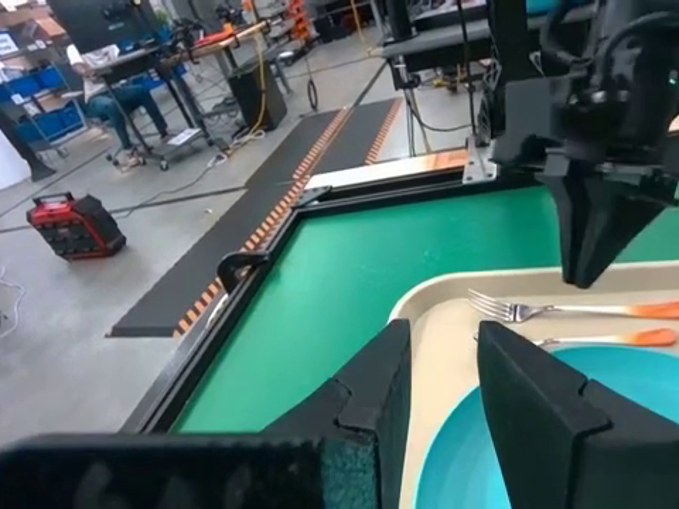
> How far is the fork near (x=569, y=307) displaced sideways from the gripper fingers?
[A] left 17 centimeters
[B] right 17 centimeters
B
> depth of the fork near (x=569, y=307)
[A] 28 centimeters
[B] 49 centimeters
B
